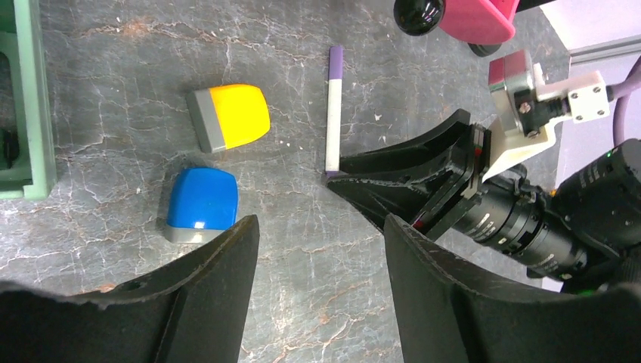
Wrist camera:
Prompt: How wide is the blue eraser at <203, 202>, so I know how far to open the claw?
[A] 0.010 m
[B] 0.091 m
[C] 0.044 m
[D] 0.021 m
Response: C

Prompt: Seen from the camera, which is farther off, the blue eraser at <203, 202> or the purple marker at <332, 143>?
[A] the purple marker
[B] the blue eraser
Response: A

